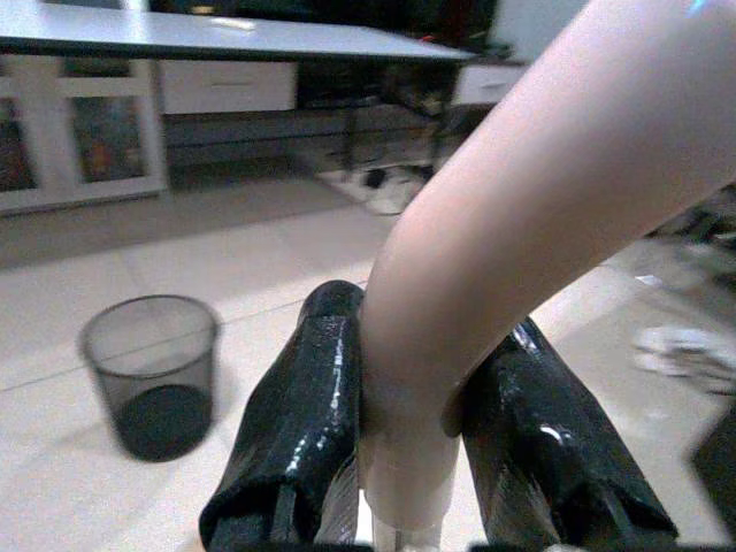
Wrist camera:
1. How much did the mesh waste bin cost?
I can't tell the bin's price from a photo.
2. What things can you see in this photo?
I can see a black gripper holding a smooth, bent, skin-toned object, a dark mesh bin, a table, white cabinets with drawers, and a light tiled floor.
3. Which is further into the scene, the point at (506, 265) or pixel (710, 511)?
I'd go with pixel (710, 511).
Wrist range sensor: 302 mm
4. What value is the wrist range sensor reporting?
The wrist range sensor is reporting 302 mm.
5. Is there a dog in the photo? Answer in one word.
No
